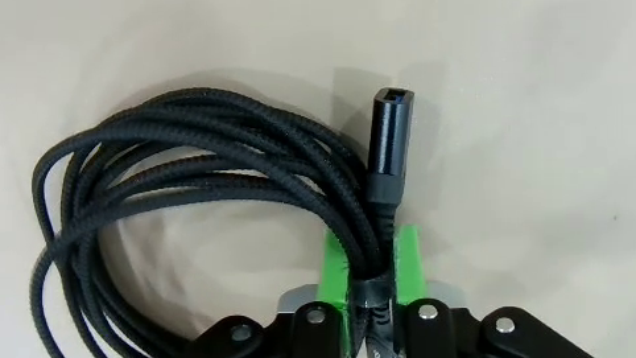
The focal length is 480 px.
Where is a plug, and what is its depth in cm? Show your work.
Position in the image: (388, 127)
Edges: (382, 219), (394, 88)
Size in the image = √((394 - 382)² + (219 - 88)²) = 132 px
Physical size ≈ 3.8 cm
Distance from the camera = focal length · physical size / size in the image = 480 · 3.8 / 132 = 13.8 cm
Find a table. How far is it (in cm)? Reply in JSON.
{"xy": [585, 7], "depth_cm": 14.8}
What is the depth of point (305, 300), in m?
0.117
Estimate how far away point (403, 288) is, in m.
0.115
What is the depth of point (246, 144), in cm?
13.0
